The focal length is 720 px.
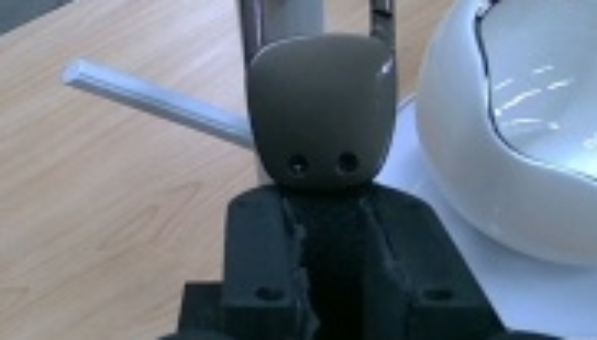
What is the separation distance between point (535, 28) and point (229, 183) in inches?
6.35

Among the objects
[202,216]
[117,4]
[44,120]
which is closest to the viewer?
[202,216]

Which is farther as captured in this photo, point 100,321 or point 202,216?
point 202,216

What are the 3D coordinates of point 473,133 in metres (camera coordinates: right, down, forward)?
(0.063, -0.013, 0.266)

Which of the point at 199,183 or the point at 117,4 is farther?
the point at 117,4

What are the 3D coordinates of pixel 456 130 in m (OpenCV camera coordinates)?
(0.059, -0.015, 0.275)

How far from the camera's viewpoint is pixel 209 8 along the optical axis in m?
0.465

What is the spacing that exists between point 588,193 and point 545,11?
11.2 centimetres

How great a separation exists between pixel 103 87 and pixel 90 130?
9.04 inches

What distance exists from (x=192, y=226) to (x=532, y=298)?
15.7 centimetres

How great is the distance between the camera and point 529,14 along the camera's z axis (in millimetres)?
327

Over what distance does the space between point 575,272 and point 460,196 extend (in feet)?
0.220

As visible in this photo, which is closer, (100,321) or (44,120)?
(100,321)

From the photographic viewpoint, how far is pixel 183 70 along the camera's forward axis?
42.4 cm

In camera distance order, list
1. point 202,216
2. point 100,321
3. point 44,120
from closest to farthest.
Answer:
point 100,321, point 202,216, point 44,120

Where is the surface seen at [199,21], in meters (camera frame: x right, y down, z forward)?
(-0.064, -0.094, 0.456)

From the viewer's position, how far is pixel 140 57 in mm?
433

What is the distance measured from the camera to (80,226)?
346 millimetres

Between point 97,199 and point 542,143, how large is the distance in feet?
0.717

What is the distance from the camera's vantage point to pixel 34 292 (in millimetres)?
321

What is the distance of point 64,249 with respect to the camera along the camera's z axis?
1.107 ft

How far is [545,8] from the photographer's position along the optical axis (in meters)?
0.329

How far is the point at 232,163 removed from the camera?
373 millimetres
